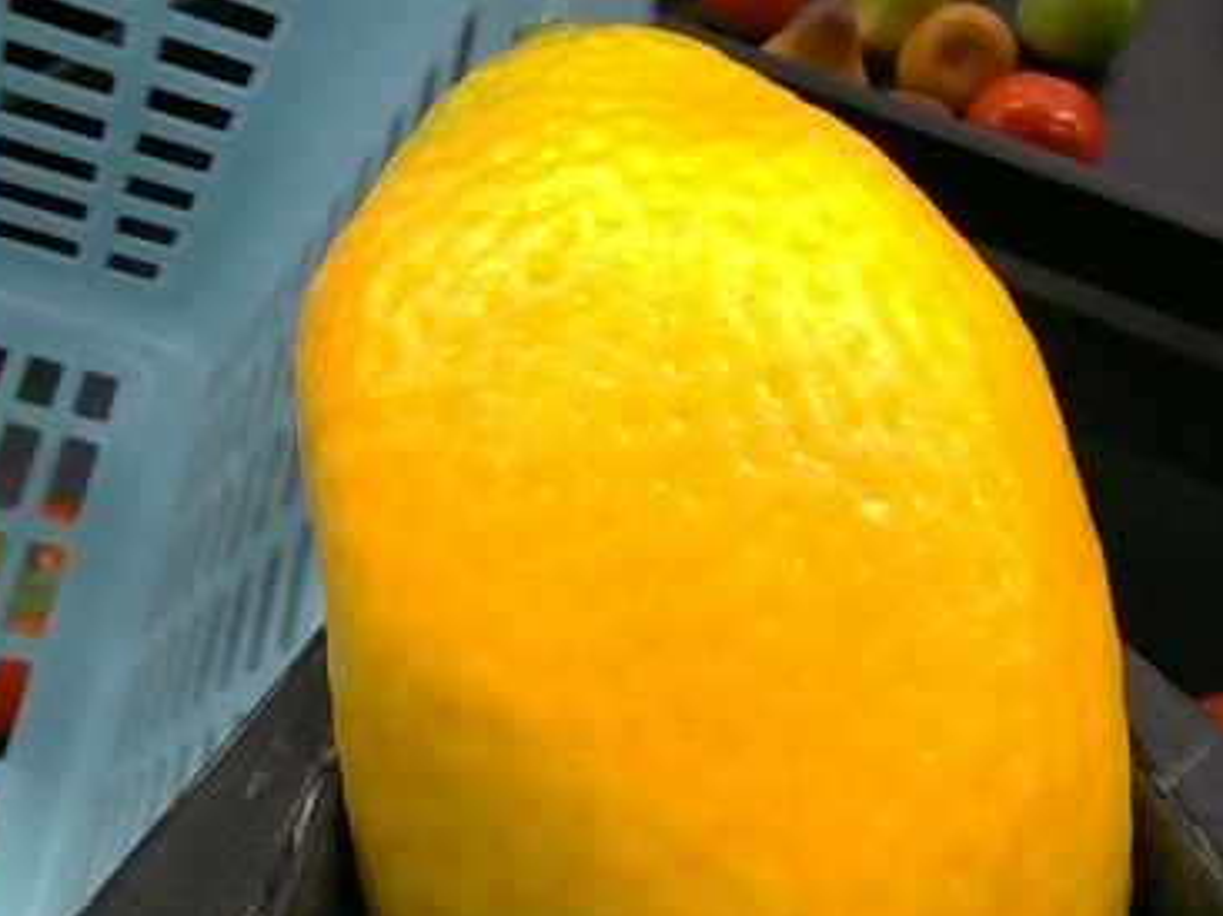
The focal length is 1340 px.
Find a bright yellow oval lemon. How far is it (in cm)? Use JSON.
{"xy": [716, 590], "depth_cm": 6.6}
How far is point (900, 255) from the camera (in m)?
0.08
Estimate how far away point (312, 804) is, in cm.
7.0
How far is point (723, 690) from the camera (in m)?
0.07
